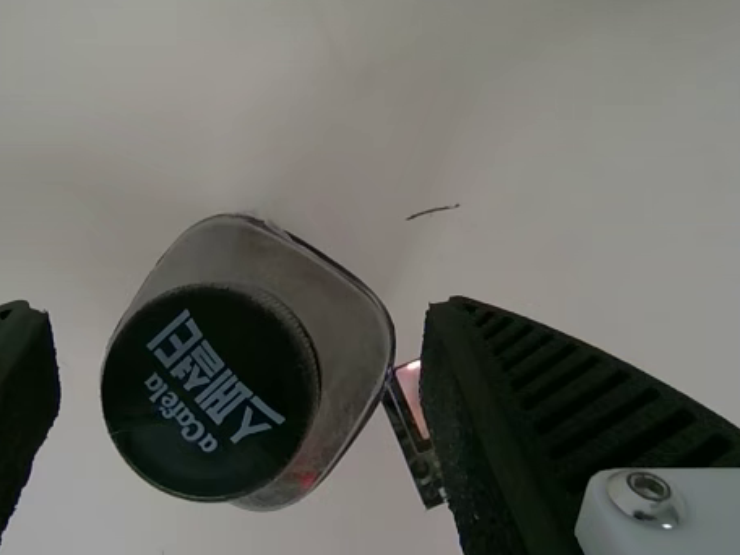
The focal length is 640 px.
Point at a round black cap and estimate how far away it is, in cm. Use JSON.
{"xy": [210, 383], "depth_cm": 11.0}
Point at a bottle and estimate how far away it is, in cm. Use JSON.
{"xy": [250, 359], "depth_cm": 11.0}
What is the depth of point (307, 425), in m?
0.11
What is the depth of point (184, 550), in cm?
27.6
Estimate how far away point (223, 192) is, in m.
0.28
